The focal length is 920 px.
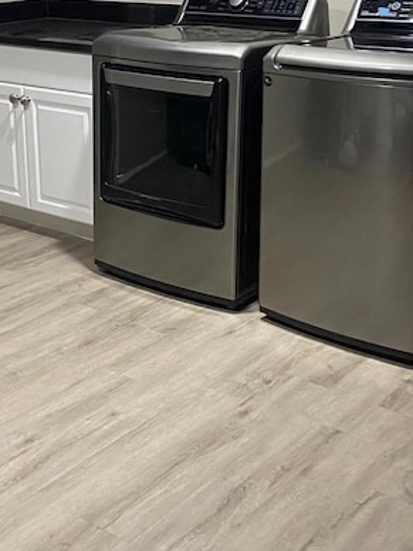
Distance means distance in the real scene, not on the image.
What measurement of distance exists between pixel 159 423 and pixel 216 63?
1181 mm

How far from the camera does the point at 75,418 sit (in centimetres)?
262

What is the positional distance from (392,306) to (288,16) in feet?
4.12

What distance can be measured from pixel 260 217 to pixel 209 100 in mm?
435

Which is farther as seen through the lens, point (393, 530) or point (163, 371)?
point (163, 371)

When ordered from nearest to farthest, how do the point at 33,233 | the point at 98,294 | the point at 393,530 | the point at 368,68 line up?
the point at 393,530
the point at 368,68
the point at 98,294
the point at 33,233

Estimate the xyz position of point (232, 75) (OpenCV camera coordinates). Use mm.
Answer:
(86, -652, 2981)

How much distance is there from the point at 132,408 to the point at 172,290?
0.82 meters

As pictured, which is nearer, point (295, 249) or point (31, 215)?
point (295, 249)

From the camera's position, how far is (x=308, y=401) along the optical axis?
8.98 ft

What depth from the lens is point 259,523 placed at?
2.22m

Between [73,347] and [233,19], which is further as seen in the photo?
[233,19]

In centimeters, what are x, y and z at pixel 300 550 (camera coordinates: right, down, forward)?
(20, 59, 214)

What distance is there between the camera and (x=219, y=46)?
119 inches

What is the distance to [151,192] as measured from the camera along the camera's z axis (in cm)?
334

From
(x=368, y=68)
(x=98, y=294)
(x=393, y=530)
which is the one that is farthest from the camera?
(x=98, y=294)

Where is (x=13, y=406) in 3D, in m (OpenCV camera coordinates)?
(-0.55, 0.37, 2.67)

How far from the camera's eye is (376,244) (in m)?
2.83

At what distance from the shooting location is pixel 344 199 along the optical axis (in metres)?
2.84

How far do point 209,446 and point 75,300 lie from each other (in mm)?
1068

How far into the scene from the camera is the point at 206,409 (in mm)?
2678

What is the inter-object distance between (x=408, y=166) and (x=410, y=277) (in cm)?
34

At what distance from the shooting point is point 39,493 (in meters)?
2.30
